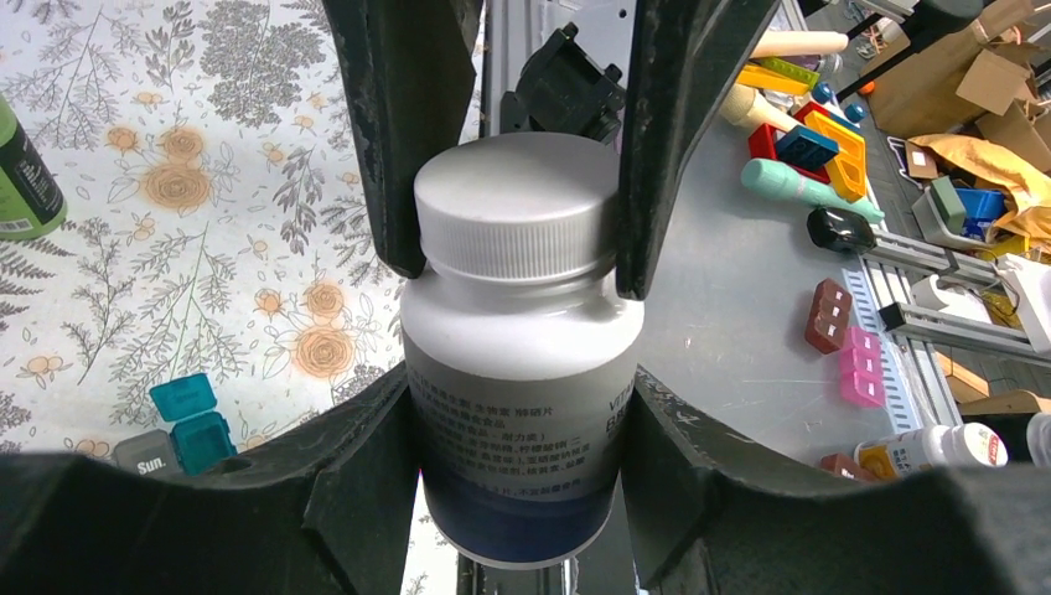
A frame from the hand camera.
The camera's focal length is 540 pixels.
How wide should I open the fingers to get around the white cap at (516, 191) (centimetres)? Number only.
3.2
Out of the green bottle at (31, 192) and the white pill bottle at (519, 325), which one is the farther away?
green bottle
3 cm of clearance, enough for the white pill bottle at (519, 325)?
No
